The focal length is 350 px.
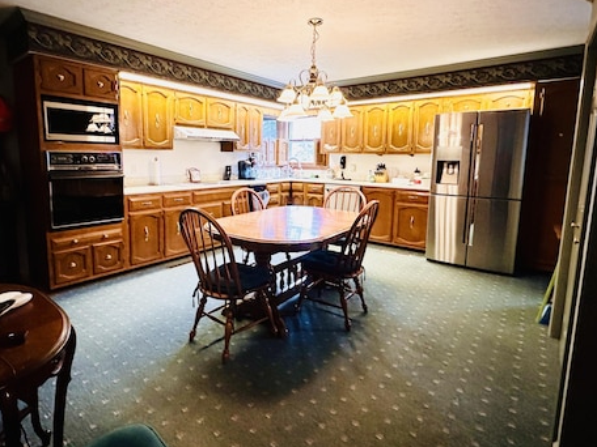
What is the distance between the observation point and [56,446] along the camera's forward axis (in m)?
1.43

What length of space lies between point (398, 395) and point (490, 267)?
283 cm

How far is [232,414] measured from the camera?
73.6 inches

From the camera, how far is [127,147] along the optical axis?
3.91m

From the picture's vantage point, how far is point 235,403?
1.95 m

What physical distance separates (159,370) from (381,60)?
165 inches

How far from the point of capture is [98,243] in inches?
137

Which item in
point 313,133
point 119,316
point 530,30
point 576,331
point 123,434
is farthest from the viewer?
point 313,133

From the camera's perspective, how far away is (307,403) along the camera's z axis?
199 cm

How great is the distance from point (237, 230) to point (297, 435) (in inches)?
54.6

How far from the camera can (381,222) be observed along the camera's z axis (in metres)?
5.32

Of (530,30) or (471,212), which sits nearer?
(530,30)

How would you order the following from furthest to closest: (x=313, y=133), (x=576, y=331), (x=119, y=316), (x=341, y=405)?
(x=313, y=133), (x=119, y=316), (x=341, y=405), (x=576, y=331)

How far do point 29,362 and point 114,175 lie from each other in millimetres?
2839

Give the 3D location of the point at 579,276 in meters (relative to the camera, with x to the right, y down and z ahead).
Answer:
(1.21, 0.22, 1.64)

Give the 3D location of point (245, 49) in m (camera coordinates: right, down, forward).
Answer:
(-0.62, -2.01, 3.82)

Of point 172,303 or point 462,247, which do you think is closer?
point 172,303

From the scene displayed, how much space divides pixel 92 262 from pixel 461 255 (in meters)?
4.24

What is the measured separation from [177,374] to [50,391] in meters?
0.71

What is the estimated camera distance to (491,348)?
2650mm

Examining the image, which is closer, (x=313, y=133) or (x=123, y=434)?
(x=123, y=434)

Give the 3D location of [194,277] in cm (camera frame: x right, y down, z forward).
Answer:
(-117, 59, 381)

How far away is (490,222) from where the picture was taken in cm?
429
